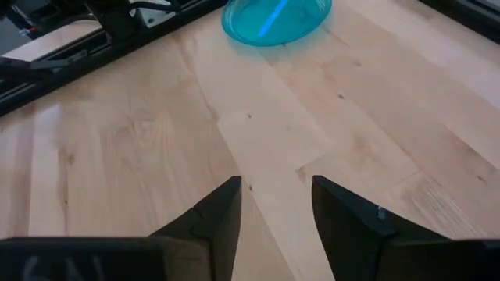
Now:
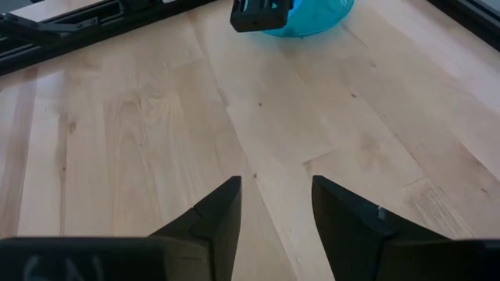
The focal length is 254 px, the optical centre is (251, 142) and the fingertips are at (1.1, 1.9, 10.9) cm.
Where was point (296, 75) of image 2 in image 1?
[282, 84]
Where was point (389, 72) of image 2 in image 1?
[374, 70]
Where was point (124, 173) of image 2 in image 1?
[123, 199]
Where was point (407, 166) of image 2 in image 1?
[400, 162]
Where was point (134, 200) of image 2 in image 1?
[135, 224]
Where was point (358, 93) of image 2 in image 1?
[345, 93]
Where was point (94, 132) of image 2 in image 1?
[92, 161]
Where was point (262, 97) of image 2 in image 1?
[251, 108]
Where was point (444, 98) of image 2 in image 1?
[433, 90]
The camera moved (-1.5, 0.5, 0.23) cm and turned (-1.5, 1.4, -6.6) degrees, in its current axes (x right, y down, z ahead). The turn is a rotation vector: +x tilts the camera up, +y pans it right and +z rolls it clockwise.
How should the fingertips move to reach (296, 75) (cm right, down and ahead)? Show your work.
Same point in image 1: (282, 84)
Lens distortion: small
With the camera's turn undone = (282, 84) rotated by (1.5, -1.4, 6.6) degrees = (283, 81)
Parallax in x = 283 − 296 = -13 px
Pixels from centre = 283 − 251 = 32 px
Depth = (focal length × move right − pixels from centre × move ahead) ÷ parallax = (254 × (-1.5) − 32 × 0.23) ÷ (-13) = (-381 − 7.36) ÷ (-13) = -388.36 ÷ (-13) = 29.9 cm
Right of the camera = (x − centre x) × depth ÷ focal length = (296 − 251) × 29.9 ÷ 254 = 5.3 cm
Down from the camera = (y − centre y) × depth ÷ focal length = (75 − 142) × 29.9 ÷ 254 = -7.9 cm
Offset = (right, down, depth) − fingertips = (5.3, -7.9, 29.9) − (1.1, 1.9, 10.9) = (4.2, -9.8, 19.0) cm
Between the fingers? no
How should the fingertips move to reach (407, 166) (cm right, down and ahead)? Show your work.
Same point in image 1: (400, 162)
Lens distortion: small
With the camera's turn undone = (400, 162) rotated by (1.5, -1.4, 6.6) degrees = (389, 171)
Parallax in x = 389 − 407 = -18 px
Pixels from centre = 389 − 251 = 138 px
Depth = (focal length × move right − pixels from centre × move ahead) ÷ parallax = (254 × (-1.5) − 138 × 0.23) ÷ (-18) = (-381 − 31.74) ÷ (-18) = -412.74 ÷ (-18) = 22.9 cm
Right of the camera = (x − centre x) × depth ÷ focal length = (407 − 251) × 22.9 ÷ 254 = 14.1 cm
Down from the camera = (y − centre y) × depth ÷ focal length = (166 − 142) × 22.9 ÷ 254 = 2.2 cm
Offset = (right, down, depth) − fingertips = (14.1, 2.2, 22.9) − (1.1, 1.9, 10.9) = (13.0, 0.3, 12.0) cm
Between the fingers? no
